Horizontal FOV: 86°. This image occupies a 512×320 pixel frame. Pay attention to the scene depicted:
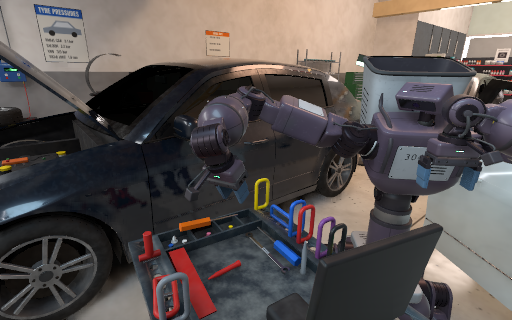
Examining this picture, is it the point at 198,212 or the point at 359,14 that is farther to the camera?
the point at 359,14

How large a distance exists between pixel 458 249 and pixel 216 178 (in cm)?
172.8

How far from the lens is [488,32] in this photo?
11442 mm

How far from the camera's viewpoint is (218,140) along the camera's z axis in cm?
58.4

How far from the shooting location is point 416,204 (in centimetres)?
304.4

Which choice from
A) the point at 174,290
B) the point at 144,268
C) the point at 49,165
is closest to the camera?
the point at 174,290

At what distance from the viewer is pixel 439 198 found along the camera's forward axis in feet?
5.817

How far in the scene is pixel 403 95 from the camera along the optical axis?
0.876 metres

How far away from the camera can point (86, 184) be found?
1.474m

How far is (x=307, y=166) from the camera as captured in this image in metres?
2.680

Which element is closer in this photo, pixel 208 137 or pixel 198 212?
pixel 208 137

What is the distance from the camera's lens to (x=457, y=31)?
443.14 inches

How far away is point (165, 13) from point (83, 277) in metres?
5.131

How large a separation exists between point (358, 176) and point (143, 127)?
9.909 feet

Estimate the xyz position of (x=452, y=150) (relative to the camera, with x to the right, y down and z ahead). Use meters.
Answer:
(0.444, -0.021, 0.622)

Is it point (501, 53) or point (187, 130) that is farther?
point (501, 53)

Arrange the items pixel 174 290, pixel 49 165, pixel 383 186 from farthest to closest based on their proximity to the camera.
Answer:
1. pixel 49 165
2. pixel 383 186
3. pixel 174 290

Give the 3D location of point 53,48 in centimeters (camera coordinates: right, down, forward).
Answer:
(-322.2, -177.4, 437.9)

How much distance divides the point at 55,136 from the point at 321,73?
2770mm

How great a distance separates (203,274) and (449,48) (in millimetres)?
13965

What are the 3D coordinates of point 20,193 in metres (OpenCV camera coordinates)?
(-1.132, 0.161, 1.323)

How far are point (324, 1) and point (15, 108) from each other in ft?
25.464

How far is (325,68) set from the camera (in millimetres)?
8731
